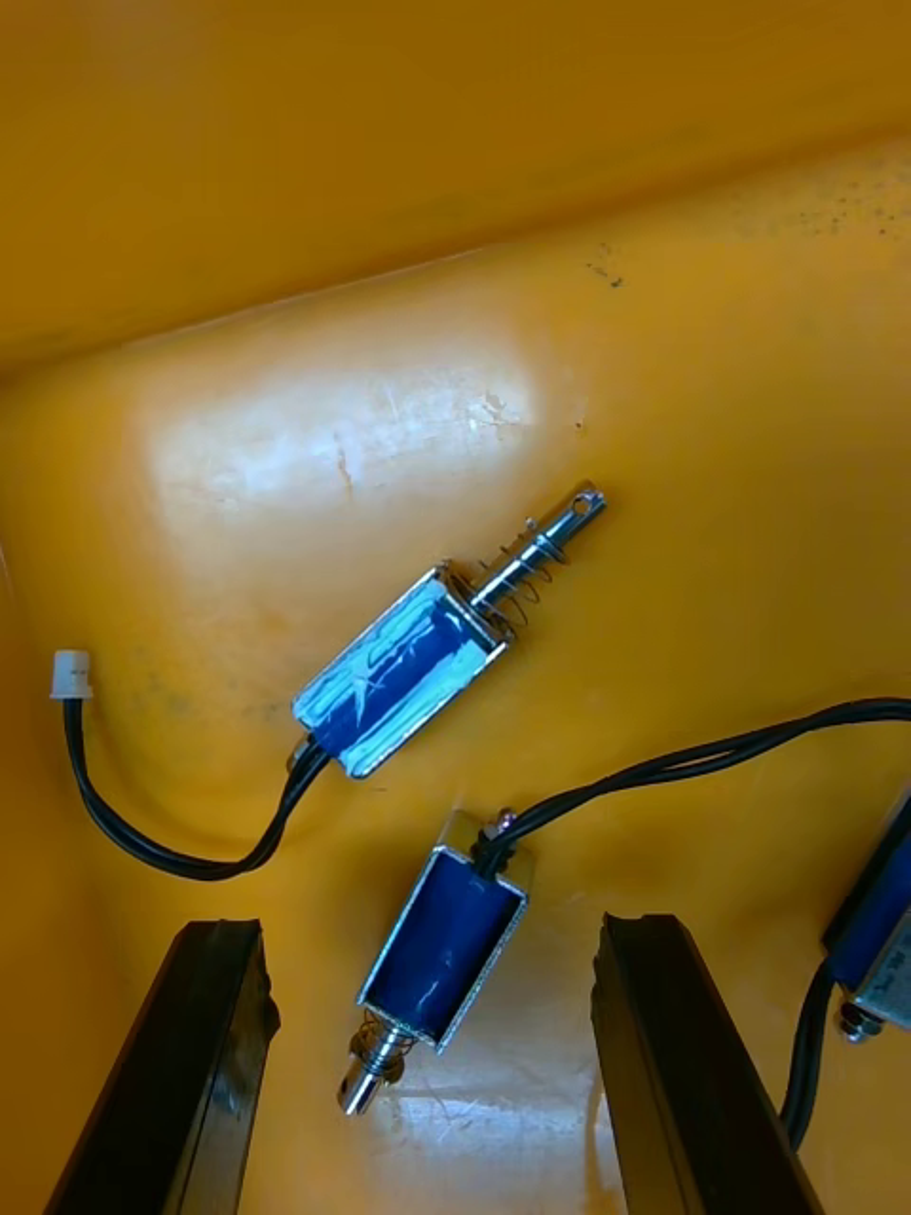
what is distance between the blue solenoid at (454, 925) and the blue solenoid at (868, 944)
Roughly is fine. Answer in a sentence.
The distance from the blue solenoid at (454, 925) to the blue solenoid at (868, 944) is 6 cm.
